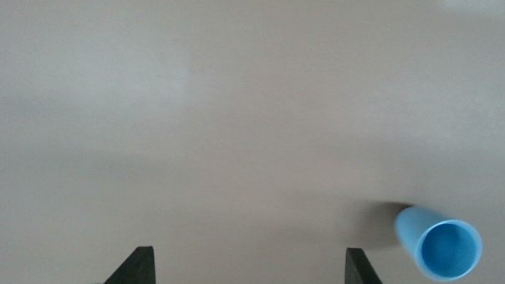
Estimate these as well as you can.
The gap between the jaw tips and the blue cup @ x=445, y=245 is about 383 millimetres.
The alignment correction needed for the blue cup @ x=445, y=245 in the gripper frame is 251 millimetres right and 101 millimetres down.
